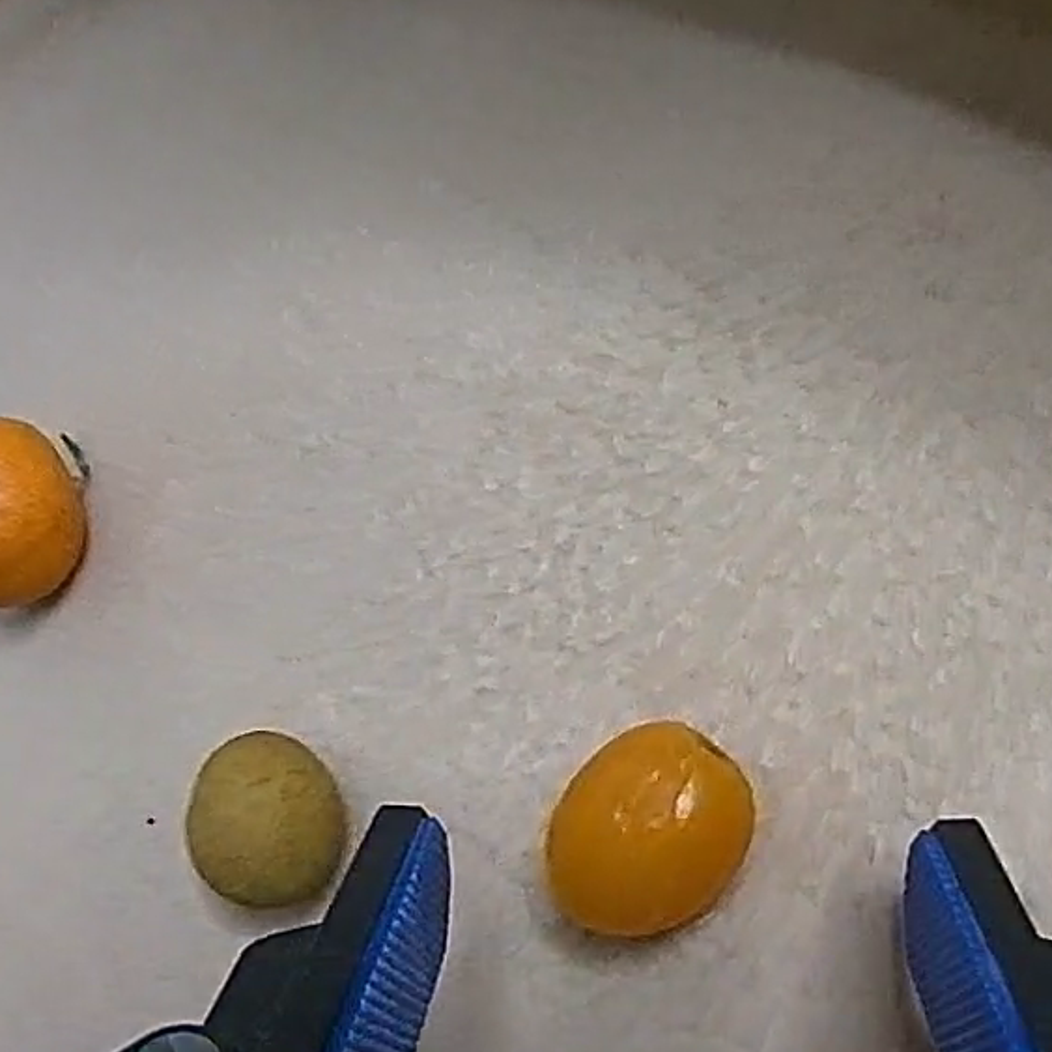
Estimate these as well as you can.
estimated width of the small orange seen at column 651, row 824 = 0.023 metres
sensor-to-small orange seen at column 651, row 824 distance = 0.135 metres
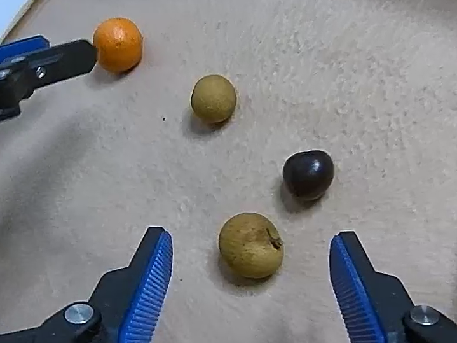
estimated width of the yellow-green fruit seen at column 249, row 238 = 0.027 metres
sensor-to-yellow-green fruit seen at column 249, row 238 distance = 0.160 metres
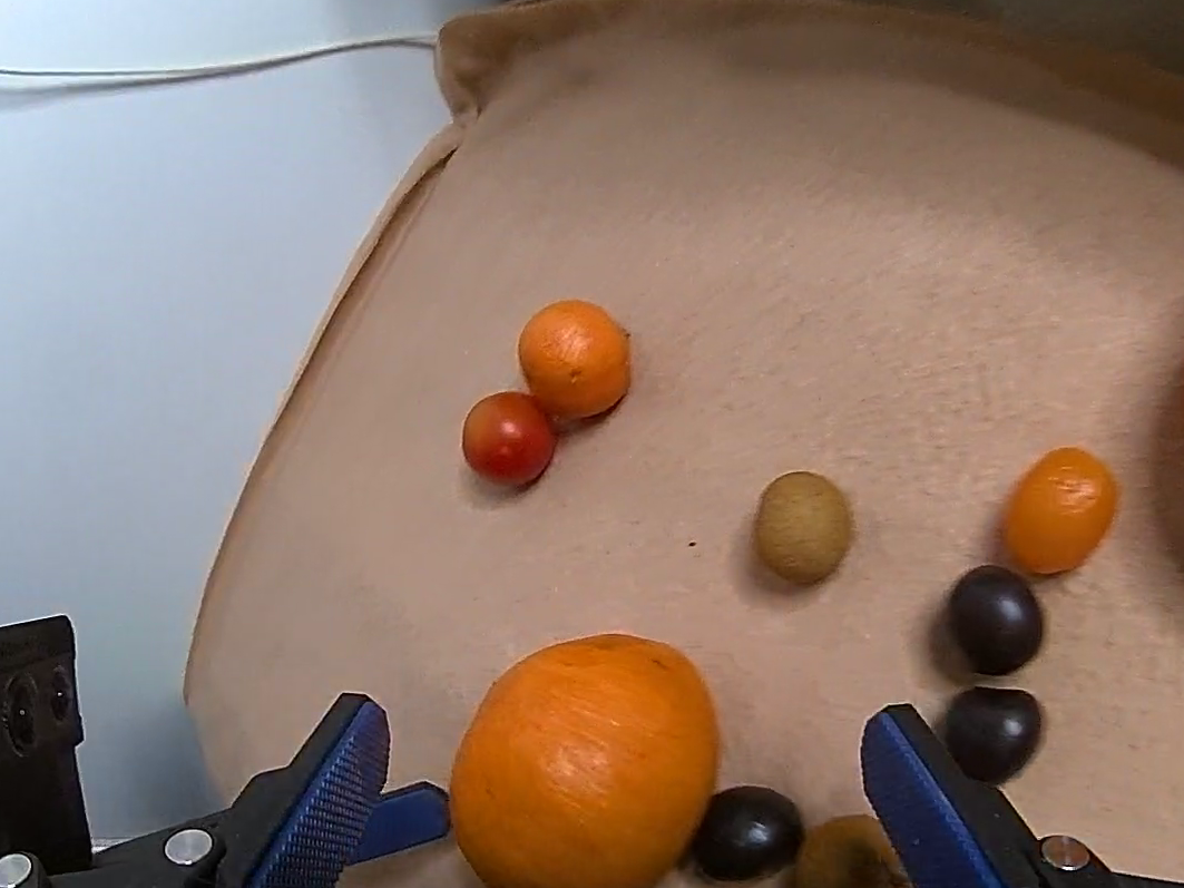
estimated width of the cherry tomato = 0.029 metres
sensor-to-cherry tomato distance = 0.209 metres
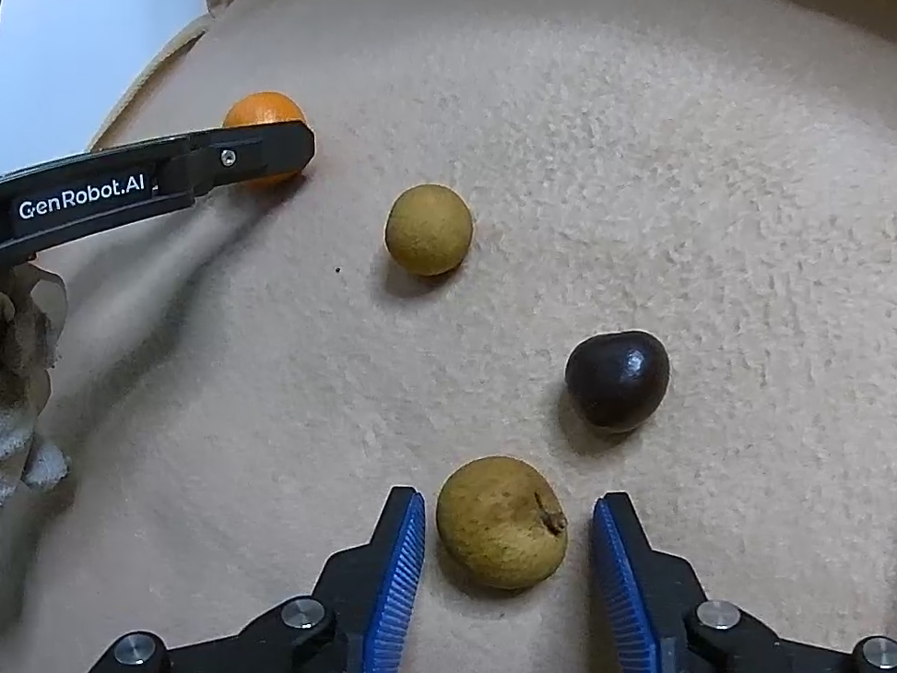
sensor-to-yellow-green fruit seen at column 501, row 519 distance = 0.111 metres
